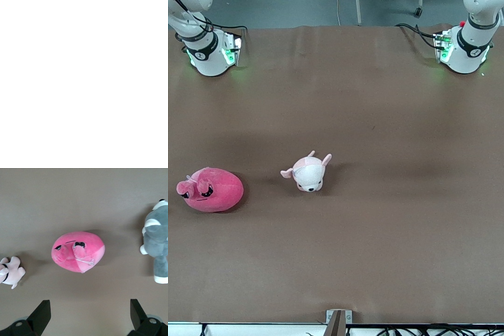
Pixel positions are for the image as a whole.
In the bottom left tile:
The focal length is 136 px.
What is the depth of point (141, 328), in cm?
9.6
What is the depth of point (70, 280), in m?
0.612
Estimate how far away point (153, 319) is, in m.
0.104
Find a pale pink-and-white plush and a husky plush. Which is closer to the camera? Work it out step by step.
Pale pink-and-white plush: pixel (2, 272), depth ≈ 46.7 cm
Husky plush: pixel (163, 236), depth ≈ 38.6 cm
Compare the depths: 38.6 < 46.7
Closer to the camera: husky plush
